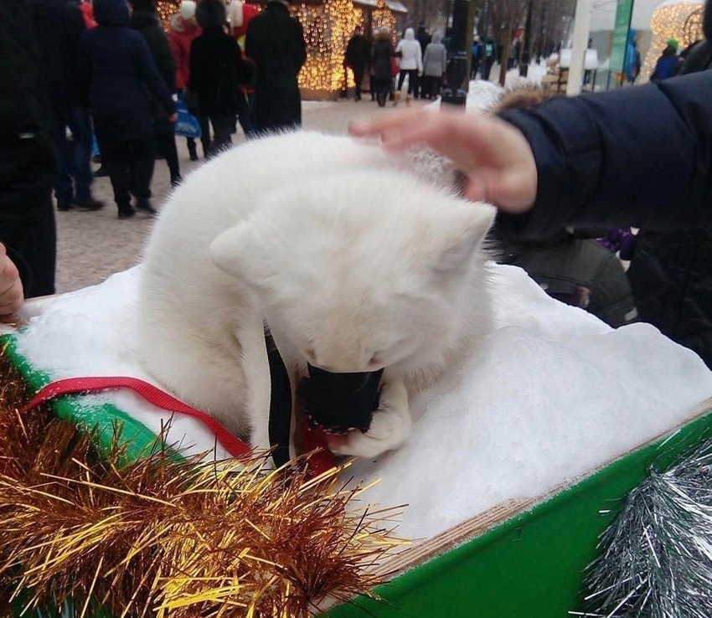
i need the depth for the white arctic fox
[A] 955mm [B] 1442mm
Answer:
A
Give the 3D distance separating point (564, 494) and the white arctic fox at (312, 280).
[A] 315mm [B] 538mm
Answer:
A
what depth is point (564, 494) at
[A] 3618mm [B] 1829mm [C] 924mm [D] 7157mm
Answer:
C
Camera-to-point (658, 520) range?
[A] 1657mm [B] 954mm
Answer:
B
